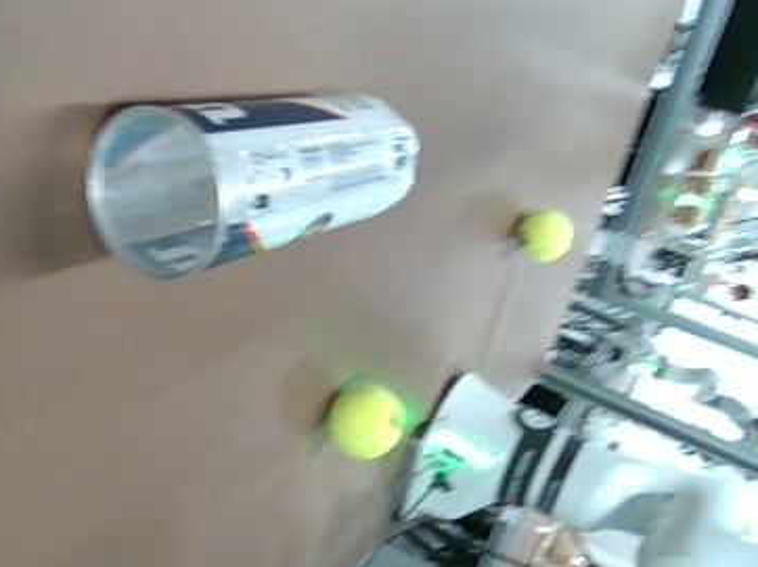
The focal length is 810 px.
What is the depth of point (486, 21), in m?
0.69
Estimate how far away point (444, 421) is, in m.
1.06
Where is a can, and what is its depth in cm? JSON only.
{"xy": [199, 187], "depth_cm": 35.0}
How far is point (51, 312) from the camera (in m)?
0.38
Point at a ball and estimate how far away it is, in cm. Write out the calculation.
Pixel: (367, 417)
Endpoints: (327, 422), (405, 422)
Size in the image = 405 - 327 = 78 px
Physical size ~ 6.9 cm
Depth = focal length * physical size / size in the image = 810 * 6.9 / 78 = 71.7 cm
